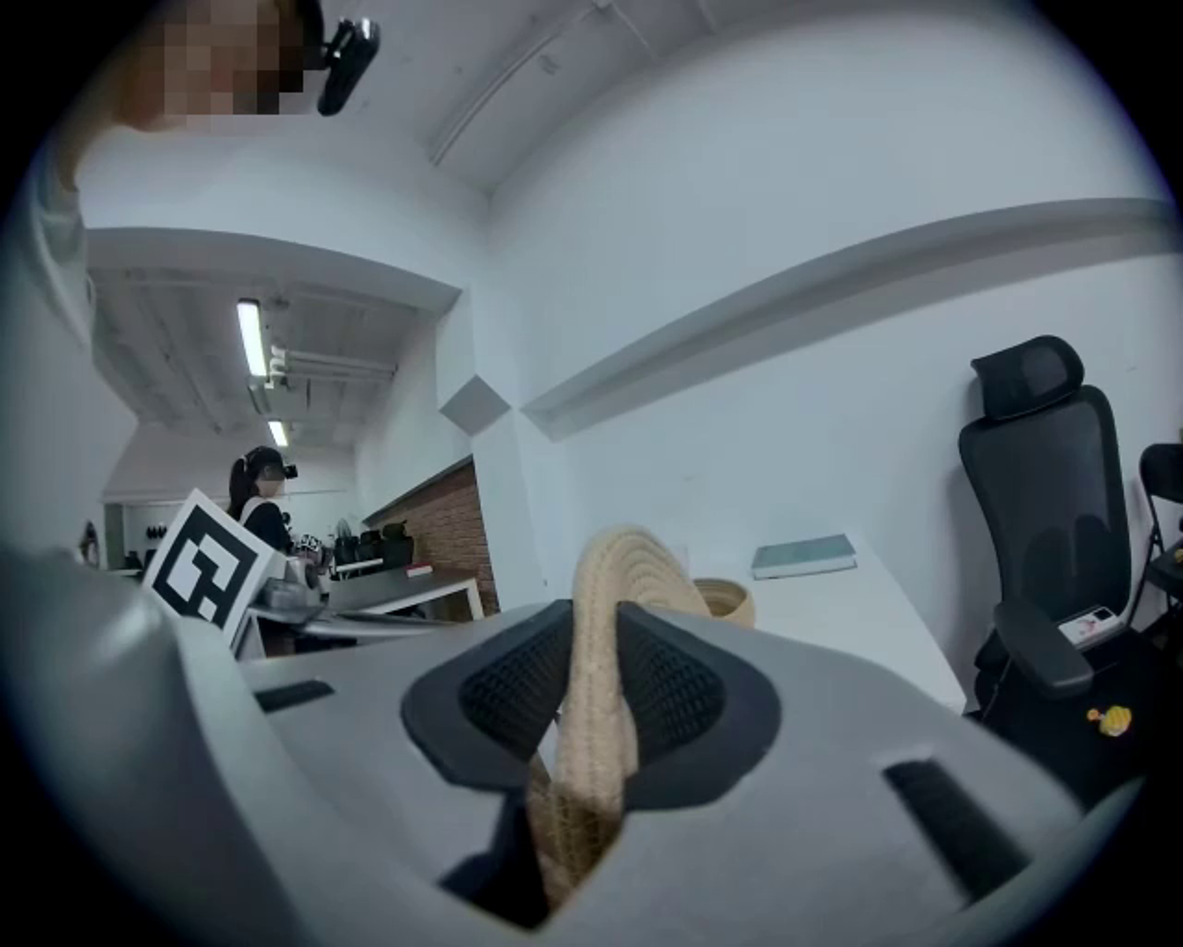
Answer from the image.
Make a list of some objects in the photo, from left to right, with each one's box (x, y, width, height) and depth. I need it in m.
gray desk: [329, 568, 155, 52]; 1.278 m
black mesh office chair: [335, 536, 24, 28]; 3.581 m
black mesh office chair: [357, 531, 24, 31]; 3.082 m
black mesh office chair: [381, 523, 33, 47]; 2.357 m
woven basket: [693, 579, 63, 48]; 0.422 m
teal book: [752, 533, 106, 46]; 0.550 m

